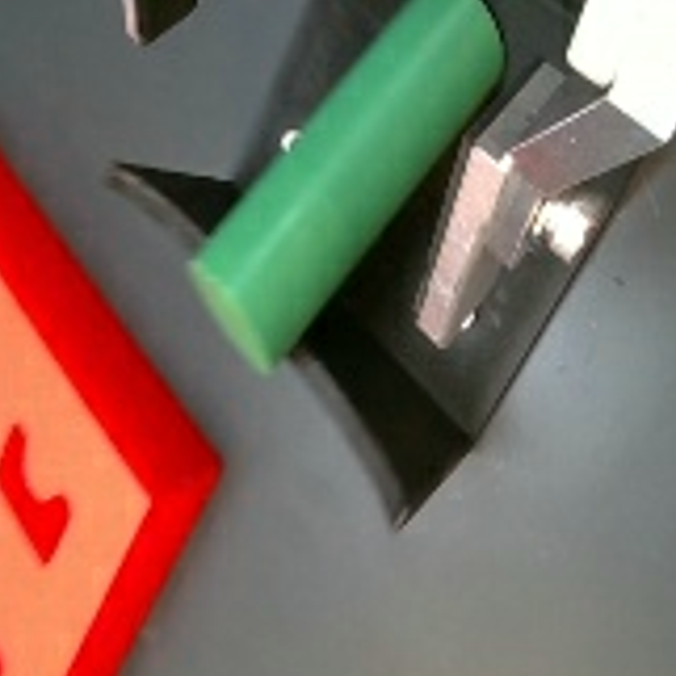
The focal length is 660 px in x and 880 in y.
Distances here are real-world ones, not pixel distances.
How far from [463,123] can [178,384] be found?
15.0 cm

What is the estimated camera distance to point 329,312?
22.8cm

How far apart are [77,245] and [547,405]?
0.706 feet

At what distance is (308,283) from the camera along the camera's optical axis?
0.176 m

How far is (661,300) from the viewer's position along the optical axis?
210mm

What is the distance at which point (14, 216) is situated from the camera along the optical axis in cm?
29.7

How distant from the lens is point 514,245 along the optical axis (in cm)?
12.5

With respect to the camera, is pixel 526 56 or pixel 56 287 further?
pixel 56 287

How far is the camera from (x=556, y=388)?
22.4 centimetres

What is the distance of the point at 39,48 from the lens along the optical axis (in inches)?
12.19

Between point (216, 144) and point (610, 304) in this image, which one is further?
point (216, 144)

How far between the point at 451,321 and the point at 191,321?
16.6 centimetres

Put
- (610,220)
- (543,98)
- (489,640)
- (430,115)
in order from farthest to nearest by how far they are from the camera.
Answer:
(489,640) > (610,220) > (430,115) > (543,98)

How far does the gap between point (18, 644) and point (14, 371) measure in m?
0.086

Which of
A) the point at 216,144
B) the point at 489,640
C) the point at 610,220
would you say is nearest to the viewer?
the point at 610,220

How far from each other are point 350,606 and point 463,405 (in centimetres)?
7.6

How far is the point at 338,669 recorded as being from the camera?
0.263m

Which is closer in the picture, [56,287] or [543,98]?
[543,98]

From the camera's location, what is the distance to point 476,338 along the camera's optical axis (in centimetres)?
22.5

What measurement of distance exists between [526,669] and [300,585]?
0.277 feet

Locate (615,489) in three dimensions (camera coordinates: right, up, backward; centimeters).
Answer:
(8.5, -3.5, -21.9)

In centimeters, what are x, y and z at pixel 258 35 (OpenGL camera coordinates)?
(-3.2, 9.2, -25.9)

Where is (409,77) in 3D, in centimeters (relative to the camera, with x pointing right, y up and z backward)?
(2.0, 5.5, -18.5)
